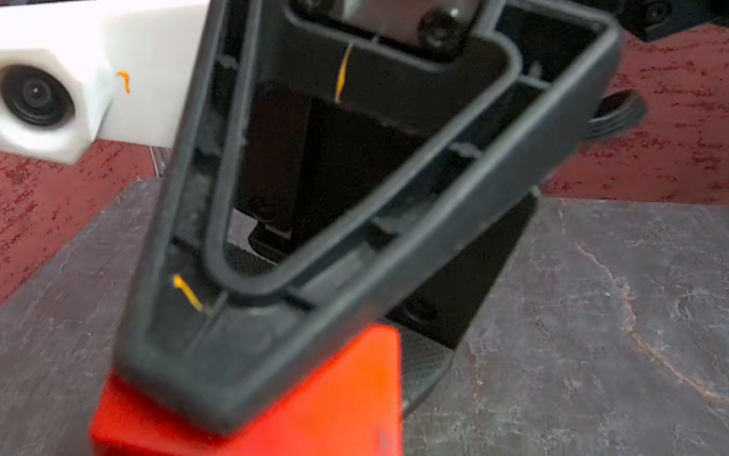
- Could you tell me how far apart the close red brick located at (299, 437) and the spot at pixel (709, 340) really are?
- 49.2 centimetres
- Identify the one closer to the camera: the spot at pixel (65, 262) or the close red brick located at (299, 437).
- the close red brick located at (299, 437)
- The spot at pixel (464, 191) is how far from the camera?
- 7.5 centimetres
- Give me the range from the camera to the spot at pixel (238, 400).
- 5.4 centimetres
